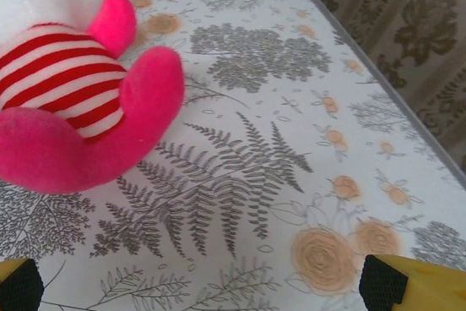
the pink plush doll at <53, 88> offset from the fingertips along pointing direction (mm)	99
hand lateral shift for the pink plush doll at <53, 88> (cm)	left 7.6
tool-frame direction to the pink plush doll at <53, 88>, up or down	up
